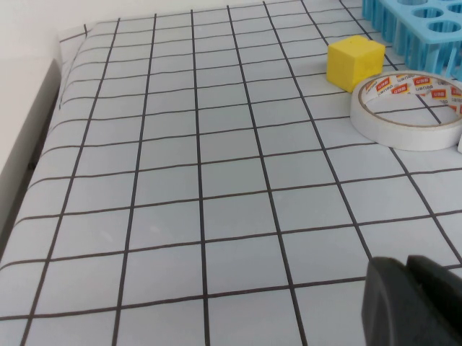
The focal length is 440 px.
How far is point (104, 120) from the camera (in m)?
0.411
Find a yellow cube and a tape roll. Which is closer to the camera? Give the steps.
Yellow cube: at (353, 61), depth ≈ 39.0 cm
Tape roll: at (405, 130), depth ≈ 33.1 cm
Compare the depths: 33.1 < 39.0
Answer: tape roll
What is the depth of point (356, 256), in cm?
26.6
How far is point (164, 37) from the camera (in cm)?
55.4
